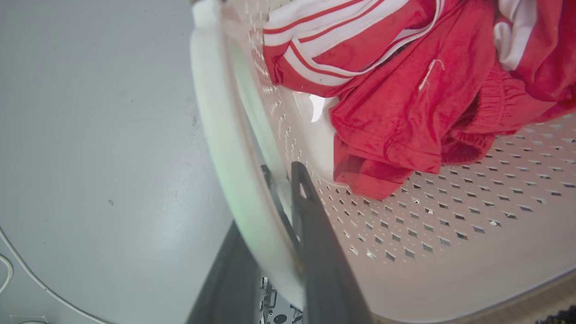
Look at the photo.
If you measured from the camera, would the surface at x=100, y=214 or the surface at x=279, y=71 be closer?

the surface at x=279, y=71

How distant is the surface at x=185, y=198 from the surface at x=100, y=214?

183 millimetres

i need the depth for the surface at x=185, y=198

486 millimetres

